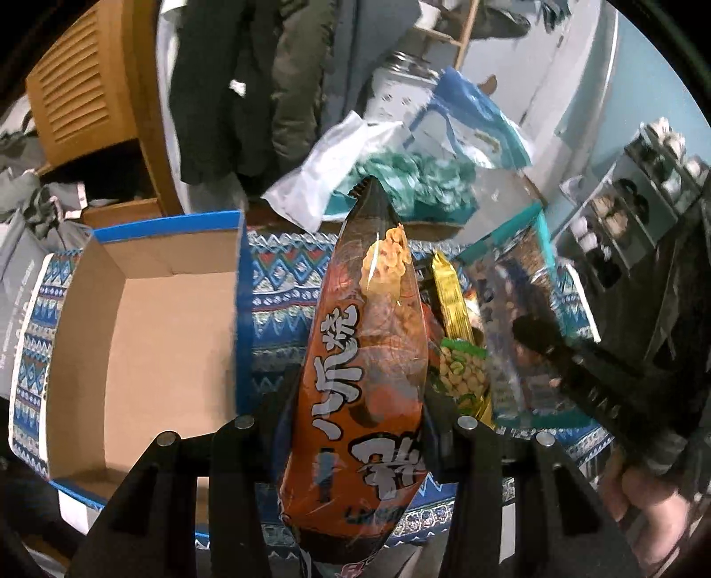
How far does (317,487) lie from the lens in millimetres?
77

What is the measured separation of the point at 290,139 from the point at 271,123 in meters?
0.055

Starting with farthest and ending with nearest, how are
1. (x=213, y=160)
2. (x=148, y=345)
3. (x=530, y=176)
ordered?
(x=530, y=176), (x=213, y=160), (x=148, y=345)

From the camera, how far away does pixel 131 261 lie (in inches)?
11.10

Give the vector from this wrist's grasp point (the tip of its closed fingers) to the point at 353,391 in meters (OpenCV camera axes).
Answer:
(0.000, -0.006, -0.049)

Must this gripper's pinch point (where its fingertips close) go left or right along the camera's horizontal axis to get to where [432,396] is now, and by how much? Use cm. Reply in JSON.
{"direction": "right", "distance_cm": 2.9}

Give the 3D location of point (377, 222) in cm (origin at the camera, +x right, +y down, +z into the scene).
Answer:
(0.9, -2.8, 9.6)

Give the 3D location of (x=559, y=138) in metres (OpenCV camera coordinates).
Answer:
(1.258, -0.983, 1.089)

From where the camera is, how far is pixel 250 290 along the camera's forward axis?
0.315 metres

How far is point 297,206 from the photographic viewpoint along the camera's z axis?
482 millimetres

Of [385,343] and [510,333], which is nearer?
[385,343]

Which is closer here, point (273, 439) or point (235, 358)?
point (273, 439)

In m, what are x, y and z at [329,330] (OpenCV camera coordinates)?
(-0.008, 0.010, 0.088)

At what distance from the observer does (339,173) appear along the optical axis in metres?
0.464

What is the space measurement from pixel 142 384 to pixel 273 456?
12.15 inches

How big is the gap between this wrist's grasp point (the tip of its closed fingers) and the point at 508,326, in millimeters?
124

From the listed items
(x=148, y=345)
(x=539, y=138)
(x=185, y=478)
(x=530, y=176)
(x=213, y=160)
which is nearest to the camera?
(x=185, y=478)

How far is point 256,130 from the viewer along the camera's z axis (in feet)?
1.425

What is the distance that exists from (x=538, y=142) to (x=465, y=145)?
1486mm

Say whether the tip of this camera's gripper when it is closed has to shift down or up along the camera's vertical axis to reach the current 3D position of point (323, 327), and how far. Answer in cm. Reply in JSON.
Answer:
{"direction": "up", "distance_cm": 2.5}

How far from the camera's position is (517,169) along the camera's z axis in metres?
0.398

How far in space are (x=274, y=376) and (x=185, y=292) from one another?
17.3cm

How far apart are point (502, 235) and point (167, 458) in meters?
0.234

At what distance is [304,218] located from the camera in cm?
48.6

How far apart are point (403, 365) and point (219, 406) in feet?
0.861

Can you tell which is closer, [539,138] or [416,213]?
[416,213]

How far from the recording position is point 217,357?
0.291 m
